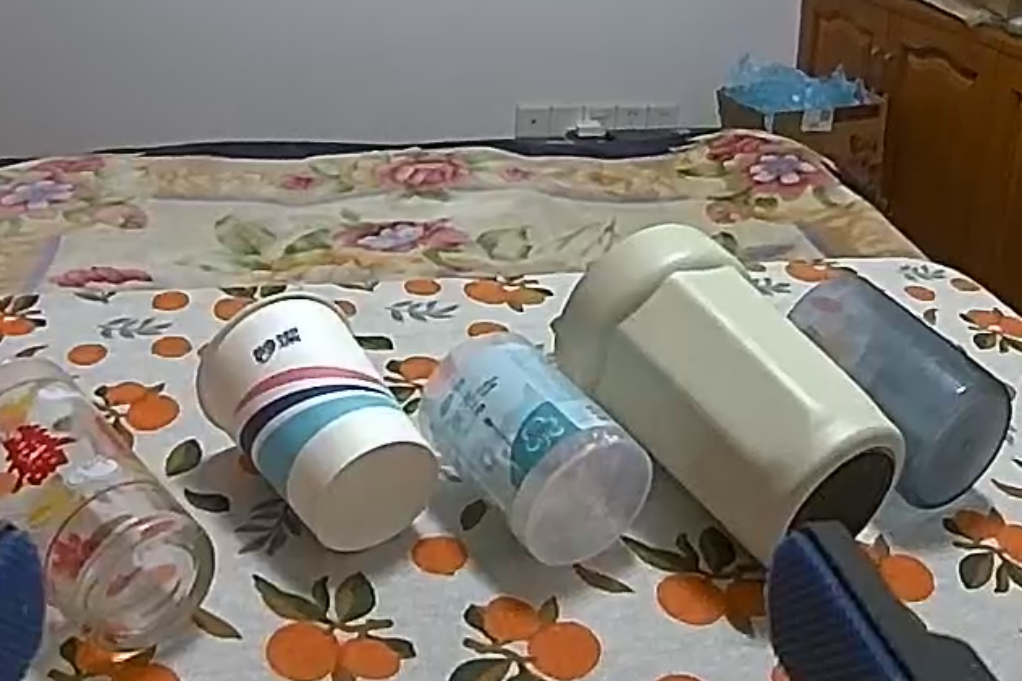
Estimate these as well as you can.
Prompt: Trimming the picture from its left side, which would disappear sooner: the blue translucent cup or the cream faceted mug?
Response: the cream faceted mug

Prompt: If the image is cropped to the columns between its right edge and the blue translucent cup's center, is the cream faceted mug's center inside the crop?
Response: no

